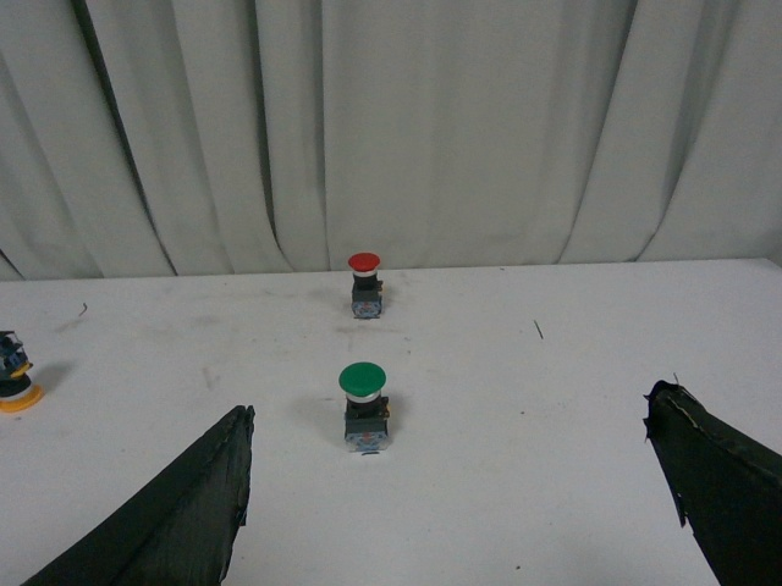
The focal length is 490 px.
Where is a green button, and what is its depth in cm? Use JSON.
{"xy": [362, 379], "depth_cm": 39.3}
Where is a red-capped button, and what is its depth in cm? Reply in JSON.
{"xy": [364, 261], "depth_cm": 57.6}
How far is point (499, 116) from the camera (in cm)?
57.1
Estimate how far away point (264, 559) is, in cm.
34.4
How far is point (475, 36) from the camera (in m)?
0.521
